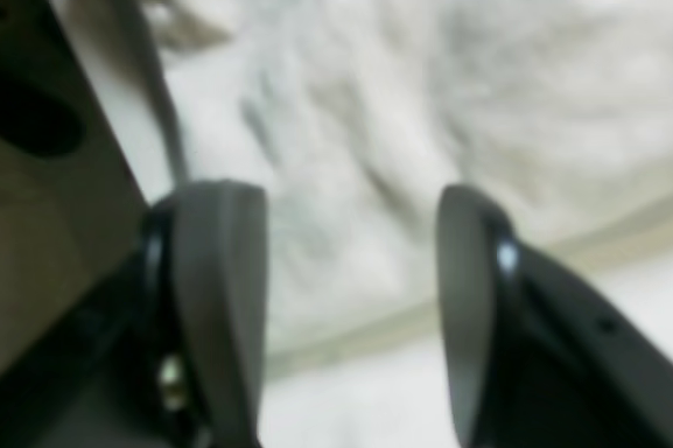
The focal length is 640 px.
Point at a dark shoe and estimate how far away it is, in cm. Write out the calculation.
Position in the image: (2, 103)
Opposite edges: (5, 140), (33, 88)
Size in pixels = sqrt((33 - 5)**2 + (140 - 88)**2) = 59 px
True size ~ 9.4 cm
Distance from the camera = focal length * true size / size in pixels = 640 * 9.4 / 59 = 102.0 cm
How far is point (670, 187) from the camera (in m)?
0.158
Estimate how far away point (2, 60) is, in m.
1.066
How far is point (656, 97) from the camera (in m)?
0.156
